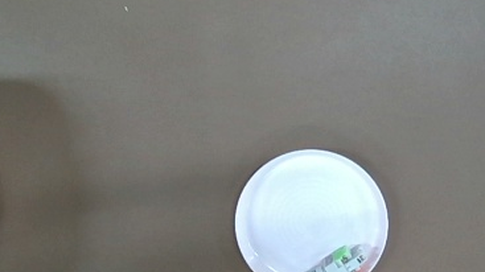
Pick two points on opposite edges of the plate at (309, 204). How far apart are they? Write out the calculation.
True span: about 18.4 cm
Opposite edges: (235, 223), (387, 223)
Apparent span = 387 - 235 = 152 px
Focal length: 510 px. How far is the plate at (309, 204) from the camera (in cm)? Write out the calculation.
Depth = focal length * true span / apparent span = 510 * 18.4 / 152 = 61.7 cm
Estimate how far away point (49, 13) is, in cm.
59.4
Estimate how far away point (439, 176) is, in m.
0.618
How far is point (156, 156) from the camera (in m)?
0.620
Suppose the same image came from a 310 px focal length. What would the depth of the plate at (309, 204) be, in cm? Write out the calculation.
Depth = focal length * true span / apparent span = 310 * 18.4 / 152 = 37.5 cm
